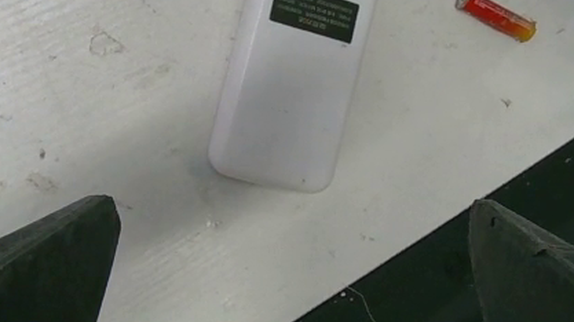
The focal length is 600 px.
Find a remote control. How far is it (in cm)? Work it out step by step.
Pixel: (299, 86)
Edge pixels: (241, 15), (364, 45)
Size in pixels = sqrt((364 - 241)^2 + (45 - 15)^2) = 127 px
Actual size: about 5.3 cm
Depth = focal length * actual size / size in pixels = 600 * 5.3 / 127 = 25.0 cm
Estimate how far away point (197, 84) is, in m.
0.249
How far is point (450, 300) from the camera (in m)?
0.303
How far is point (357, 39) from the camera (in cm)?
25.3
